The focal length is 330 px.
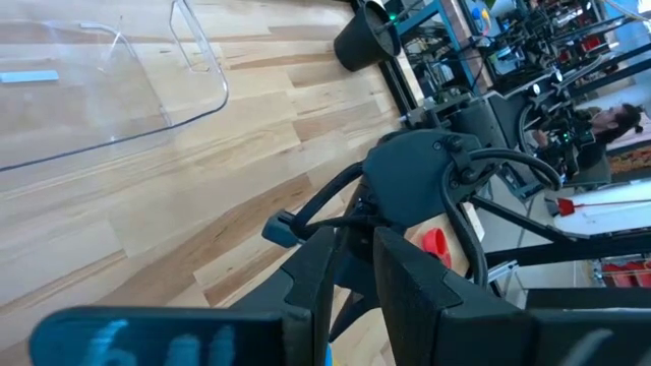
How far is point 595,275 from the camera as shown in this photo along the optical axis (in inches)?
241.60

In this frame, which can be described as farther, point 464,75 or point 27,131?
point 464,75

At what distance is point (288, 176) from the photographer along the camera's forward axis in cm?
49.4

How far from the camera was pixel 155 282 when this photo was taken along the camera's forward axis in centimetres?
32.6

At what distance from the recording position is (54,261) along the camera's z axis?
27.6 centimetres

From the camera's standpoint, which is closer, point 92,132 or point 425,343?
point 425,343

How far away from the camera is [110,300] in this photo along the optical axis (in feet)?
0.972

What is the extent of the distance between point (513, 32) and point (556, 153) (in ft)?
2.261

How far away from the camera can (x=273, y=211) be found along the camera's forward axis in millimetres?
455

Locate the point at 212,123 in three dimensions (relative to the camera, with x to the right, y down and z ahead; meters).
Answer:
(-0.149, -0.081, 0.425)

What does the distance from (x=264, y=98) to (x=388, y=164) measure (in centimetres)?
33.9

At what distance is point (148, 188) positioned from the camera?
1.137 feet

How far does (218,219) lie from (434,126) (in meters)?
0.266

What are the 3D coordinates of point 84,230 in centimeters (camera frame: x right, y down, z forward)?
(-22.1, 4.1, 29.7)

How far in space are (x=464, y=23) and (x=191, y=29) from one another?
1516mm

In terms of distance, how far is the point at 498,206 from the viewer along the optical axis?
766mm

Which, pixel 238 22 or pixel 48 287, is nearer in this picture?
pixel 48 287
